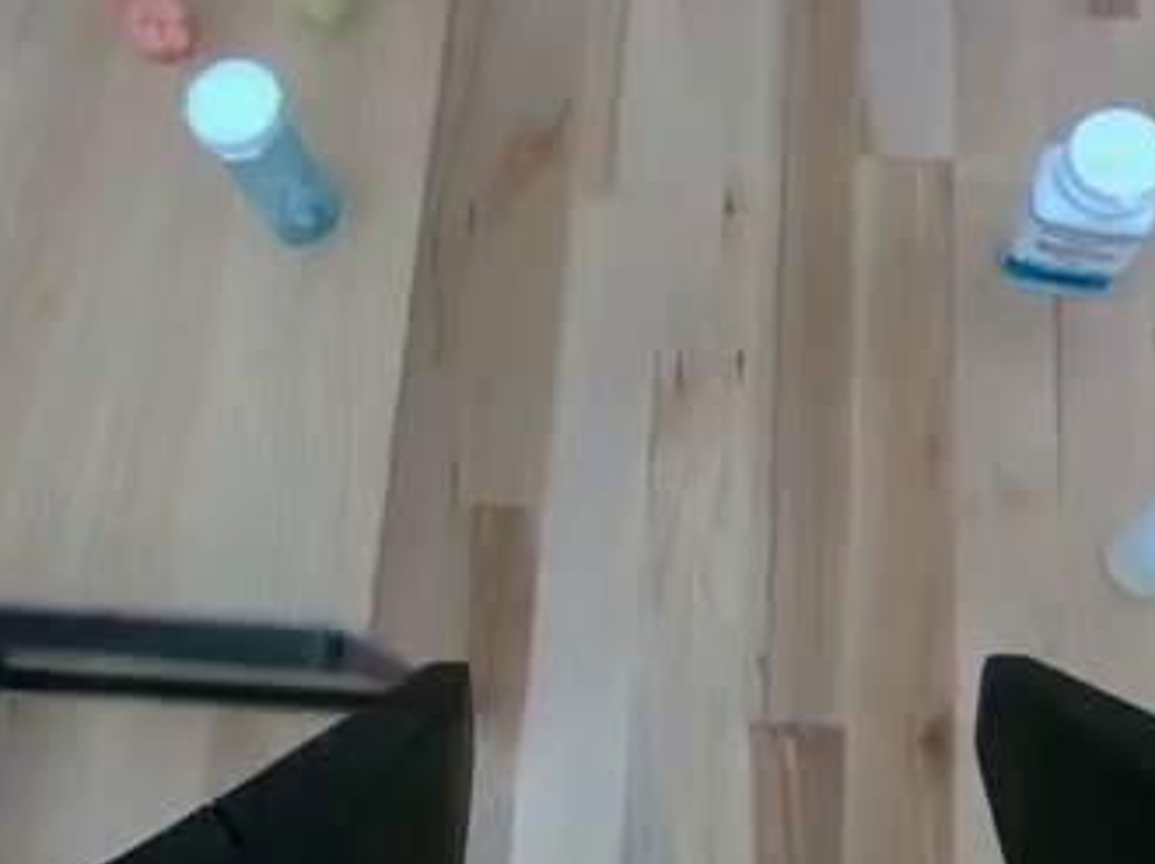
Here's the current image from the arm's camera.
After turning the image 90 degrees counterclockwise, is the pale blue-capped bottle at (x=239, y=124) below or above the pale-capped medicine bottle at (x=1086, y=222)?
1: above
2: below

2: below

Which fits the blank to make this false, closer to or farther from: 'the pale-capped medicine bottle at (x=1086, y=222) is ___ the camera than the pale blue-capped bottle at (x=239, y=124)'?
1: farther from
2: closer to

2: closer to

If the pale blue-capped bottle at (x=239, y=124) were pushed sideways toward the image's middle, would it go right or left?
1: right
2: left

1: right

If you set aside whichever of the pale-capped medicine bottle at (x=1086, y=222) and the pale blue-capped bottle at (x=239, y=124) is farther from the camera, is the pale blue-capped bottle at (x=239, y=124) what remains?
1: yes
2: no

1: yes

